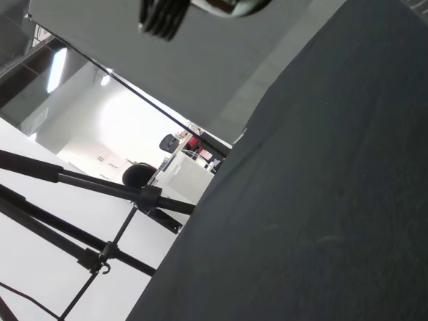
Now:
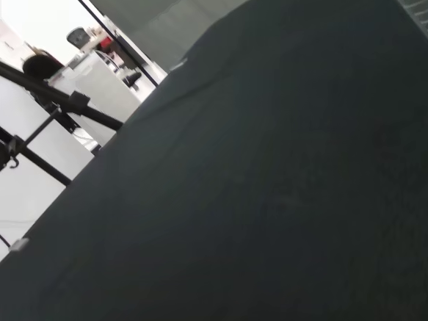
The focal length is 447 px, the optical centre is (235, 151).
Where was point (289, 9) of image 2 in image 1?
[328, 49]
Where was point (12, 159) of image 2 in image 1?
[103, 264]
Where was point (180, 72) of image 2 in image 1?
[241, 142]
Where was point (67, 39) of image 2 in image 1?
[160, 147]
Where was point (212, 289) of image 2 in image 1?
out of view
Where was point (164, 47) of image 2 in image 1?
[239, 130]
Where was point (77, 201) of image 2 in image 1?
[155, 293]
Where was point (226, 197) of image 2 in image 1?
[274, 251]
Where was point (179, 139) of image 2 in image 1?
[236, 204]
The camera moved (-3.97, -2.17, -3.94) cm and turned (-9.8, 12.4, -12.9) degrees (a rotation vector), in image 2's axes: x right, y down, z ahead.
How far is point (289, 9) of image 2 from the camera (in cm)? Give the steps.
In image 1: (328, 49)
Lens distortion: small
Corrected for the turn = (328, 49) rotated by (9.8, -12.4, 12.9) degrees = (262, -18)
Disparity in x = 262 - 289 = -27 px
Pixels from centre = 262 - 235 = 27 px
Depth = (focal length * move right - pixels from centre * move ahead) / disparity = (447 * (-3.97) - 27 * (-3.94)) / (-27) = (-1774.59 - (-106.38)) / (-27) = -1668.21 / (-27) = 61.8 cm
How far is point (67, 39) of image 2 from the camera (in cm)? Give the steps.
In image 1: (160, 147)
Lens distortion: small
Corrected for the turn = (160, 147) rotated by (9.8, -12.4, 12.9) degrees = (65, 38)
Disparity in x = 65 - 67 = -2 px, too small to triangulate
Depth ≈ 702.3 cm
